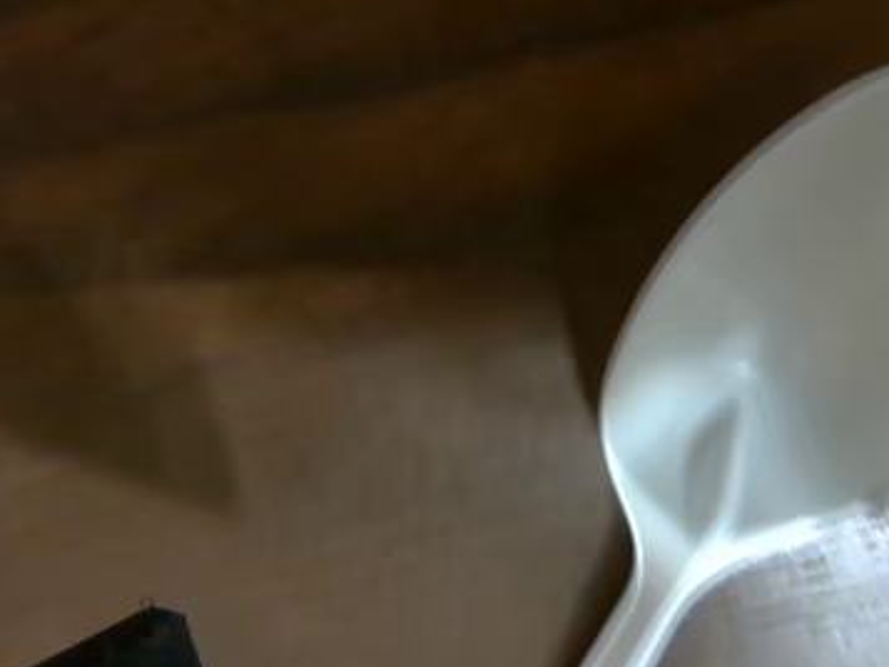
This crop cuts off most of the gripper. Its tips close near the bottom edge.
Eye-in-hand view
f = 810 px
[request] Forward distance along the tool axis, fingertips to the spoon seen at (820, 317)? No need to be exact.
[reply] 2 centimetres
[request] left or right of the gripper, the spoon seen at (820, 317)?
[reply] right
